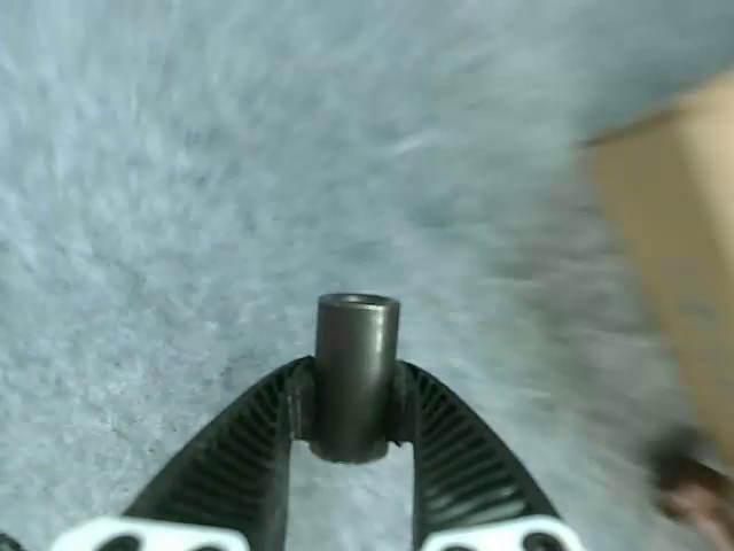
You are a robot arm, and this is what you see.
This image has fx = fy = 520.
For this image, determine the depth of point x=473, y=181. 14.5 centimeters or so.
depth of point x=463, y=59 About 14.0 centimeters from the camera.
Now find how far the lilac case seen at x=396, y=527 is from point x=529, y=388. I don't see a lilac case.
What is the depth value of the short dark grey metal sleeve? Looks like 11.1 centimeters.
